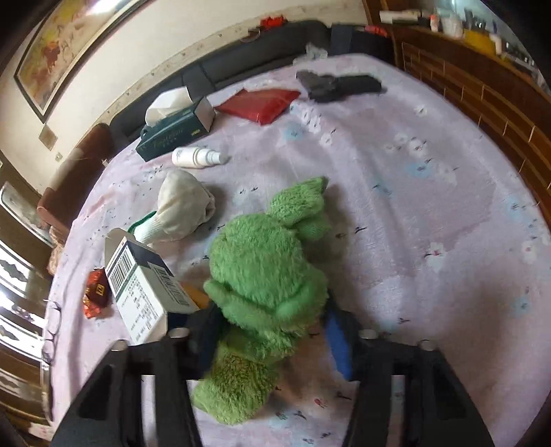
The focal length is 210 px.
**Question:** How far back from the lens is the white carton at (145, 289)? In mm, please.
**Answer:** 100 millimeters

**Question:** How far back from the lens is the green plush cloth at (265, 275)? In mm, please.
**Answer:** 87 millimeters

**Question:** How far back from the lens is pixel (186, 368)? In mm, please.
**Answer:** 64 millimeters

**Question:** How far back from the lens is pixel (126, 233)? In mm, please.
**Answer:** 141 millimeters

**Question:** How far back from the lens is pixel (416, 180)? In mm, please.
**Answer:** 143 millimeters

